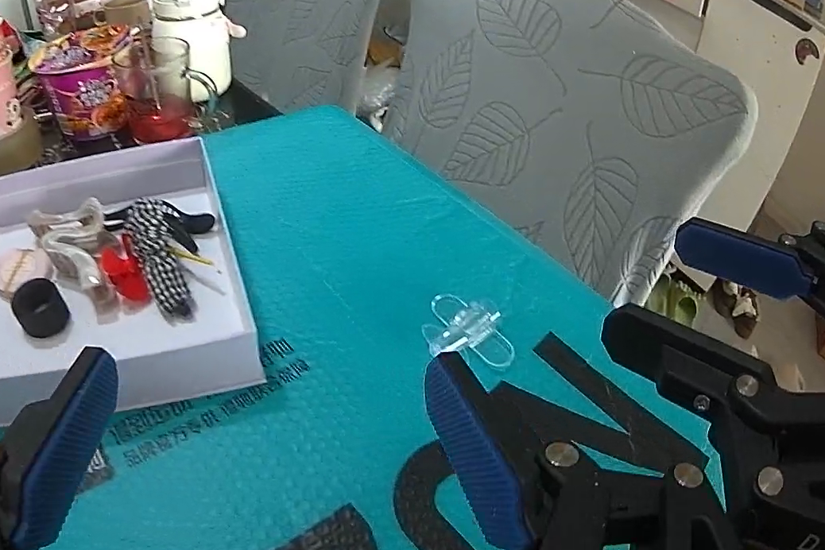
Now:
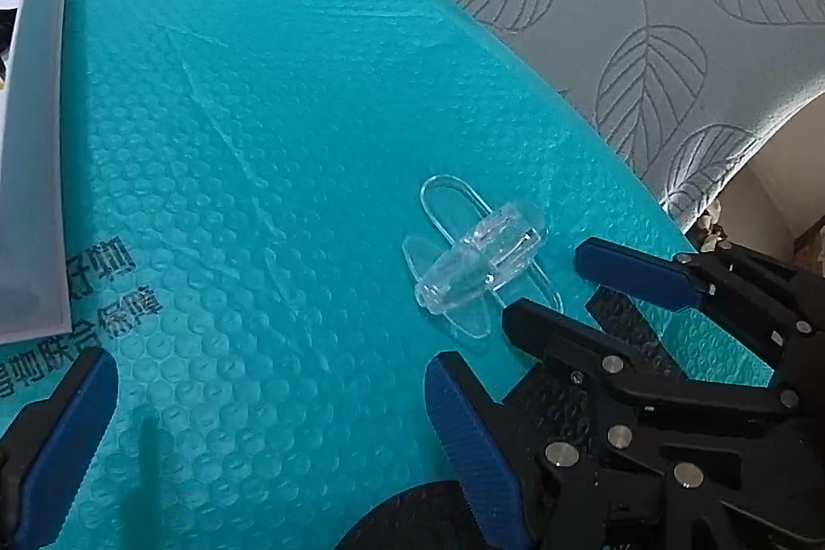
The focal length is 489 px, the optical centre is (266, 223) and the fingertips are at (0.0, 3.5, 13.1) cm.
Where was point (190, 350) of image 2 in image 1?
[326, 384]
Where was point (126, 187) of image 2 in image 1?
[282, 314]
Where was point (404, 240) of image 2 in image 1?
[422, 327]
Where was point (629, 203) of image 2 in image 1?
[562, 291]
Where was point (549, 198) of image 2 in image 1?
[509, 294]
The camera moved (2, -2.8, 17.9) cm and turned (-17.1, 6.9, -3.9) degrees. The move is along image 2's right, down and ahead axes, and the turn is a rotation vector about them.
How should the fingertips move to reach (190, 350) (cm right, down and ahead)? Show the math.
Match in image 1: (326, 384)
Lens distortion: too large to triangulate
Depth ~ 14.7 cm
Right of the camera = (x - centre x) * depth / focal length = (190 - 266) * 14.7 / 489 = -2.3 cm
Down from the camera = (y - centre y) * depth / focal length = (350 - 223) * 14.7 / 489 = 3.8 cm
Offset = (right, down, depth) - fingertips = (-2.3, 3.8, 14.7) - (0.0, 3.5, 13.1) = (-2.3, 0.3, 1.6) cm
Between the fingers? maybe
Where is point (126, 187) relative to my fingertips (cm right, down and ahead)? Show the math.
Match in image 1: (282, 314)
Lens distortion: small
Without the rotation = (282, 314) rotated by (17.1, -6.9, 3.9) degrees = (222, 166)
Disparity in x = 222 - 126 = 96 px
Pixels from centre = 222 - 266 = -44 px
Depth = (focal length * move right - pixels from centre * move ahead) / disparity = (489 * 2 - (-44) * 17.9) / 96 = (978 - (-787.6)) / 96 = 1765.6 / 96 = 18.4 cm
Right of the camera = (x - centre x) * depth / focal length = (126 - 266) * 18.4 / 489 = -5.3 cm
Down from the camera = (y - centre y) * depth / focal length = (187 - 223) * 18.4 / 489 = -1.4 cm
Offset = (right, down, depth) - fingertips = (-5.3, -1.4, 18.4) - (0.0, 3.5, 13.1) = (-5.3, -4.9, 5.3) cm
Between the fingers? no
